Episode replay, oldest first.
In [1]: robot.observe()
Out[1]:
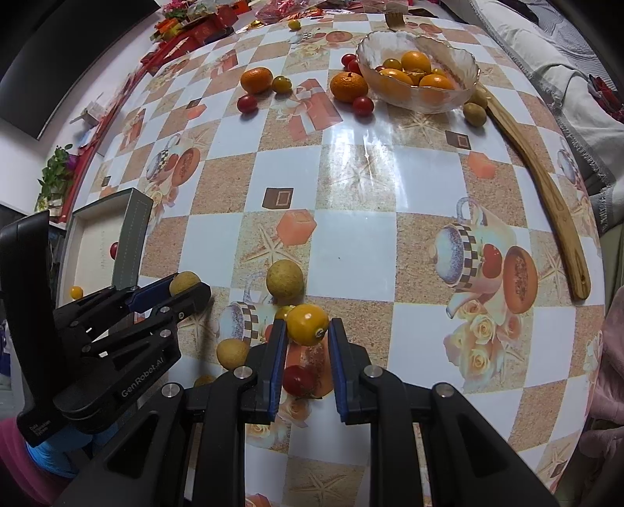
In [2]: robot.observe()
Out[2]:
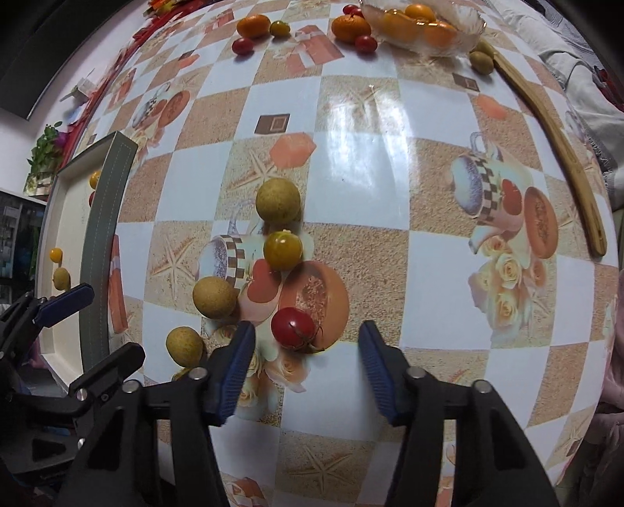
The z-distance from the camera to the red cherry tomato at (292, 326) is five inches.
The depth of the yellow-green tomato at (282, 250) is five inches.
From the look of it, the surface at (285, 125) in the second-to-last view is eight inches from the camera.
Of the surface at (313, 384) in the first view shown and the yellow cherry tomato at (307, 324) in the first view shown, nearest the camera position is the yellow cherry tomato at (307, 324) in the first view shown.
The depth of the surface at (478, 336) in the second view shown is four inches.
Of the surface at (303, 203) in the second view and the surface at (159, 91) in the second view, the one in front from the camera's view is the surface at (303, 203) in the second view.
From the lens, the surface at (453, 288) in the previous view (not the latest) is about six inches away.
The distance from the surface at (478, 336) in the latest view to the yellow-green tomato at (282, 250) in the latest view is five inches.
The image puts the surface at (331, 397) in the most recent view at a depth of five inches.
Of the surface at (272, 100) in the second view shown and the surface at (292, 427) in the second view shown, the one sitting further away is the surface at (272, 100) in the second view shown.
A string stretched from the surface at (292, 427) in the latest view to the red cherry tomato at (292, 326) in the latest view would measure three inches.
